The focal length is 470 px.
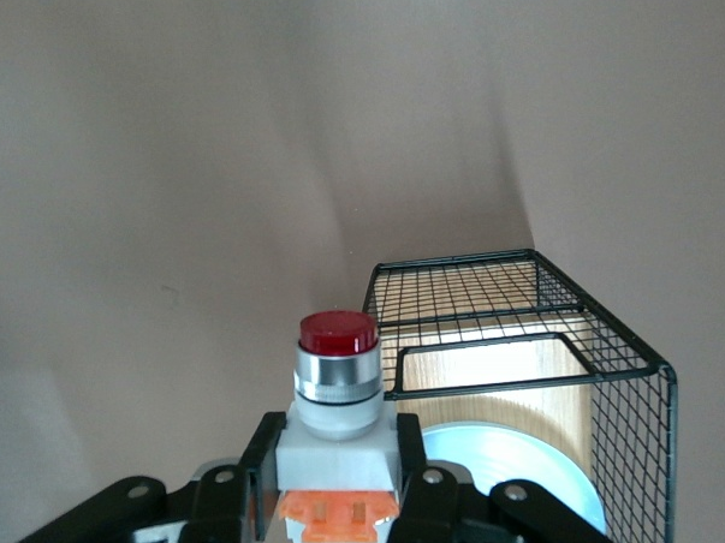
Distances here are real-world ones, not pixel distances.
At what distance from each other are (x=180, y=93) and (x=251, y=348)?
265 millimetres

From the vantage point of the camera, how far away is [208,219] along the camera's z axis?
1.548 ft

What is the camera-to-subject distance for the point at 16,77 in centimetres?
45.6

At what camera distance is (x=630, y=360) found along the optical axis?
23.3cm

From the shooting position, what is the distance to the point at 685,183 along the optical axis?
416 mm

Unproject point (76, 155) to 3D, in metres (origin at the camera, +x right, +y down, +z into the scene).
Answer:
(-0.287, -0.116, 0.469)

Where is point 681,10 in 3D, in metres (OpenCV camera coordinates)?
(0.264, -0.217, 0.384)

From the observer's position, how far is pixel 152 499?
0.350 feet

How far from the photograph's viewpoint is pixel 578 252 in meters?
0.442

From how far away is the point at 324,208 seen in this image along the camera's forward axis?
457 mm

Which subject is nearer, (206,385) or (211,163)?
(211,163)

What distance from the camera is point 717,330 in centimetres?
44.6

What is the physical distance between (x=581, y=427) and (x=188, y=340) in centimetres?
39.3

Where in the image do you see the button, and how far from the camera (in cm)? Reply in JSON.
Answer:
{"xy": [338, 397], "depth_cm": 13.5}

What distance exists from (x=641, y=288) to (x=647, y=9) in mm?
245

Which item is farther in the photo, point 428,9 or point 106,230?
point 106,230

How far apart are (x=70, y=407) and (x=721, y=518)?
2.454 feet

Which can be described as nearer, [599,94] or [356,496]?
[356,496]
